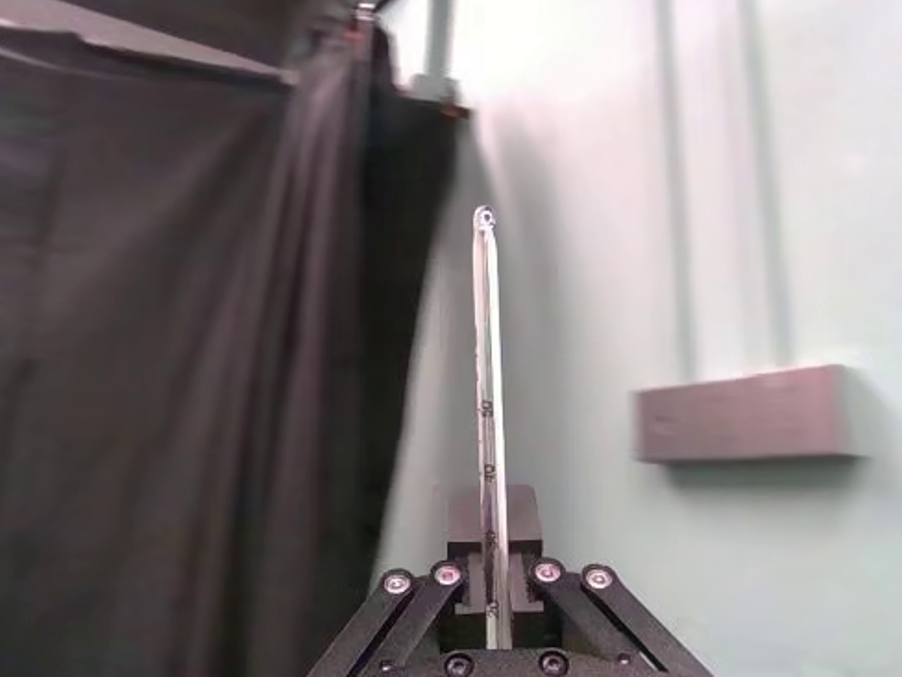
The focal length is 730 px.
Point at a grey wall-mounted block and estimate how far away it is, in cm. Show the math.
Pixel: (792, 413)
Opposite edges: (747, 376), (750, 459)
Size in pixels = sqrt((750 - 747)^2 + (459 - 376)^2) = 83 px
Physical size: about 8.5 cm
Distance = focal length * physical size / size in pixels = 730 * 8.5 / 83 = 74.8 cm
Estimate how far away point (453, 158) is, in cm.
149.9
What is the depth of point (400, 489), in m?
1.391
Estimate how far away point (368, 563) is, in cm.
119.0
